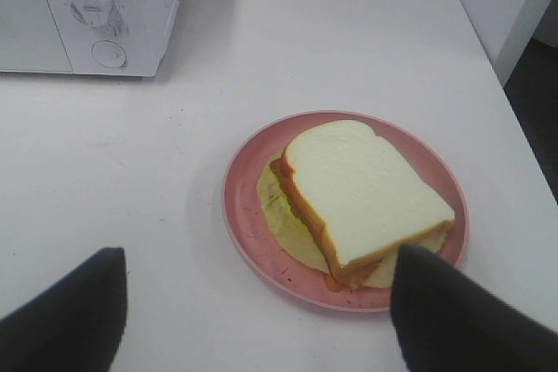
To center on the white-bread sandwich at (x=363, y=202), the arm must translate right.
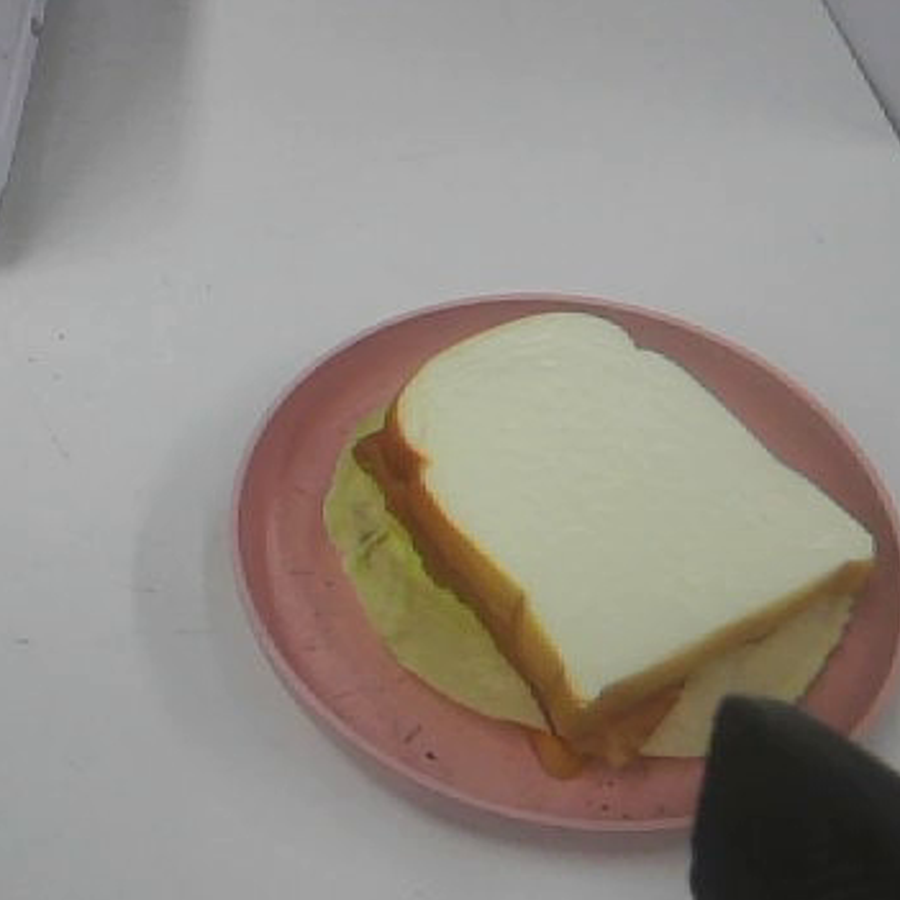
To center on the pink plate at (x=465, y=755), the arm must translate right.
